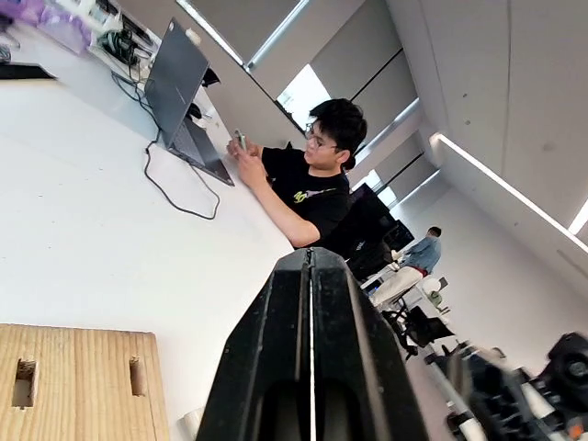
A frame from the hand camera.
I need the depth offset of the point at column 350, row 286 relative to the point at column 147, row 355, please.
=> -21.3 cm.
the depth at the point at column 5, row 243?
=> 27.6 cm.
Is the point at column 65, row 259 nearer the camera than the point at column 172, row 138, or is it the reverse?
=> The point at column 65, row 259.
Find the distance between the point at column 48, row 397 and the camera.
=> 19.3 cm.
